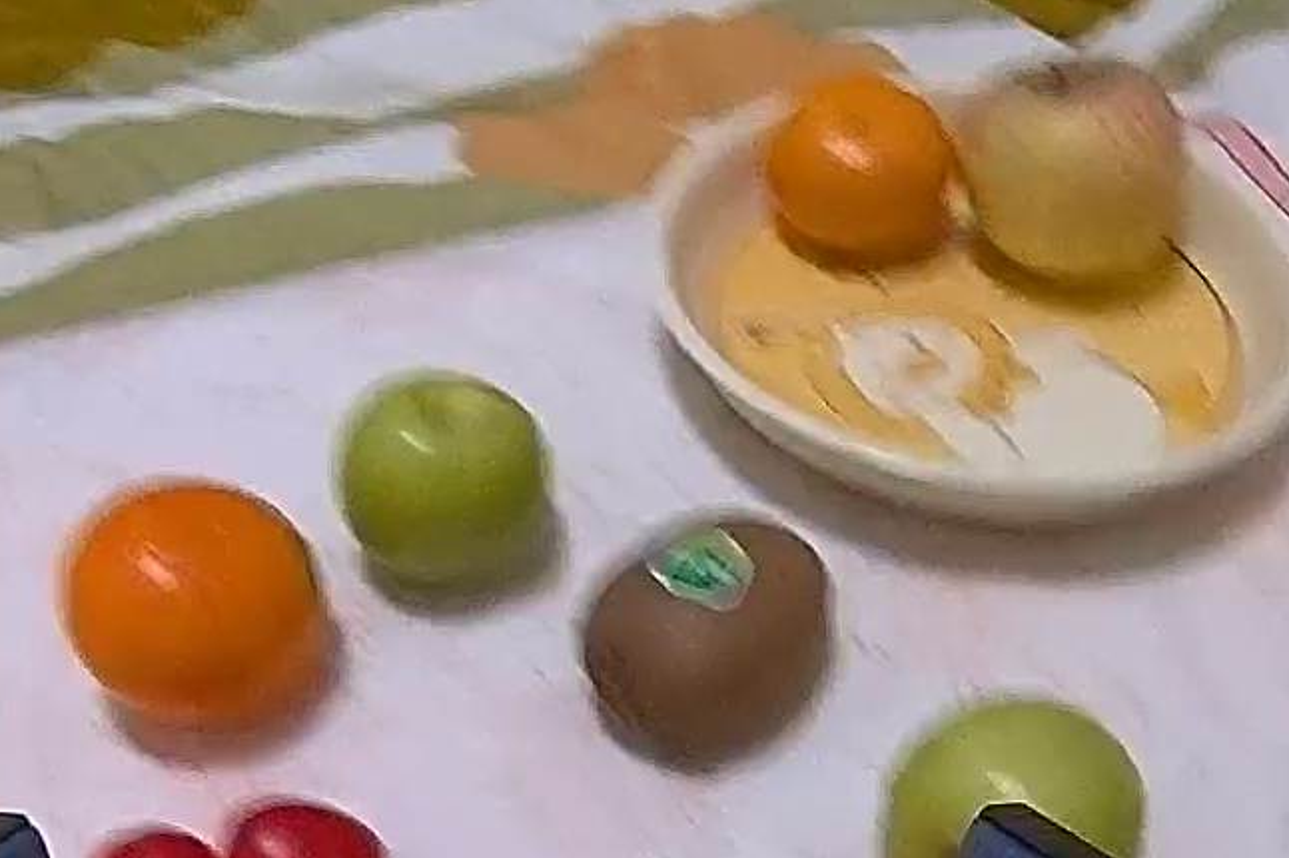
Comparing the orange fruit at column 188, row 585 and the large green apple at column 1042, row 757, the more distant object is the orange fruit.
